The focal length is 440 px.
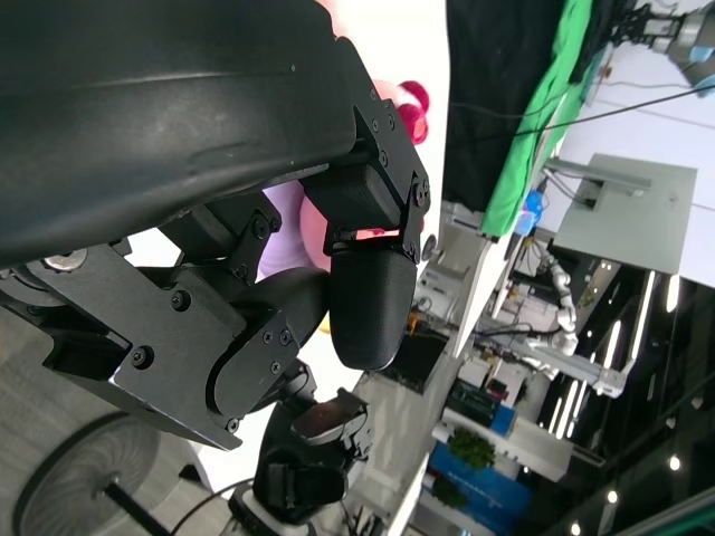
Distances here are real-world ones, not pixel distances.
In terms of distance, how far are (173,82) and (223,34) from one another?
1.3cm

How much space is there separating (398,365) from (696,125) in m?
2.086

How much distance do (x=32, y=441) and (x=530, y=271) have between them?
273.6 centimetres

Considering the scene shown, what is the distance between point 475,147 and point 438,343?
7.214 feet

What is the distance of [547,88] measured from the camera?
85.0cm

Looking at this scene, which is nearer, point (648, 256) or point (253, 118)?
point (253, 118)

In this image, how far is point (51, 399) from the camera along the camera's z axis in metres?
1.091

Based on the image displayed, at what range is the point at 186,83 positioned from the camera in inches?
2.46

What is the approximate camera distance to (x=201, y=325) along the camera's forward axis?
9.0 centimetres

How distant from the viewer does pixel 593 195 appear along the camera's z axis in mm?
1544

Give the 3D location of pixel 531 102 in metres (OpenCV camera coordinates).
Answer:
(0.334, -0.332, 0.878)

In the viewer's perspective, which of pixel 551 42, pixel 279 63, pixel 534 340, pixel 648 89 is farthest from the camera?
pixel 534 340

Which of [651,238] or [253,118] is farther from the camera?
[651,238]

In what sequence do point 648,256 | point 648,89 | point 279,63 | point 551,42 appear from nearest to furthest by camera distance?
point 279,63
point 551,42
point 648,256
point 648,89

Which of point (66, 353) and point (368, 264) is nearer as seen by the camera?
point (66, 353)

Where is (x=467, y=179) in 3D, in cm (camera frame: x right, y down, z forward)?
(25.4, -21.8, 108.2)

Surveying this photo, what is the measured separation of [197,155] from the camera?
65 millimetres

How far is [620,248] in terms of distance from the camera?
1393 millimetres

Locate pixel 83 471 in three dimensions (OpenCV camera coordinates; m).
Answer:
(-0.785, 0.572, 1.229)

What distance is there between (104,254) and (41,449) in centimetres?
138.6

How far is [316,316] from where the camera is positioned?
130 millimetres

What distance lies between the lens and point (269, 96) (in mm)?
75

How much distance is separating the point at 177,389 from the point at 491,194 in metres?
1.086
